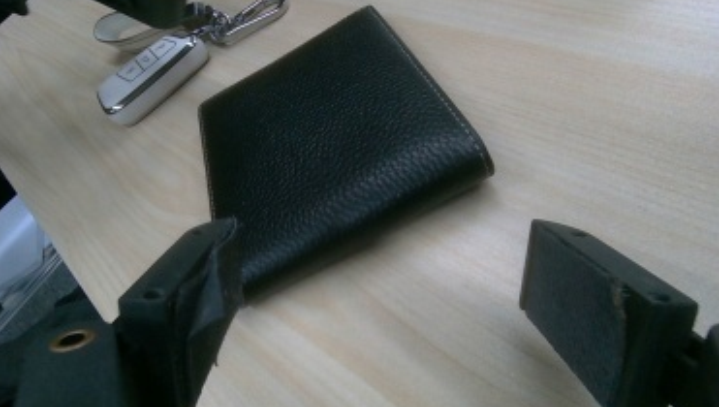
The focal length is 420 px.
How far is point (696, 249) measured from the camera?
0.12 m

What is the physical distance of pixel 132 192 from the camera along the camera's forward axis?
210mm

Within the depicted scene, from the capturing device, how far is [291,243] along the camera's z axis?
0.14m

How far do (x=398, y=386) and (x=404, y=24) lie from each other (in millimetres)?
160

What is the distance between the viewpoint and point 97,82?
280 millimetres

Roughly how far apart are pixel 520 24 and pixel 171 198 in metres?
0.17

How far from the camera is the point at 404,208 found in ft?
0.45

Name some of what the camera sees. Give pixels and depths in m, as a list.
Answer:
- wallet (338, 136): 0.159 m
- key fob (150, 70): 0.230 m

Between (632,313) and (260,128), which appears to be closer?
(632,313)

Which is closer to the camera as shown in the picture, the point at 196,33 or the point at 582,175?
the point at 582,175

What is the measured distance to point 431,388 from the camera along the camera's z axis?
12.1 centimetres

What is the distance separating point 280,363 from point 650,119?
0.478 feet

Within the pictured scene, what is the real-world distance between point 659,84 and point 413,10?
0.357ft

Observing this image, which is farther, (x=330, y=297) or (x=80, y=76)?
(x=80, y=76)

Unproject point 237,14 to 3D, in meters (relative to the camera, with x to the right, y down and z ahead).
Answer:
(-0.072, -0.111, 0.247)

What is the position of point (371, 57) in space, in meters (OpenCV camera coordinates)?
(0.005, -0.060, 0.176)

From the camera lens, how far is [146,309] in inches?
2.40

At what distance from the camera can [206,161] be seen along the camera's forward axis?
18.3 cm
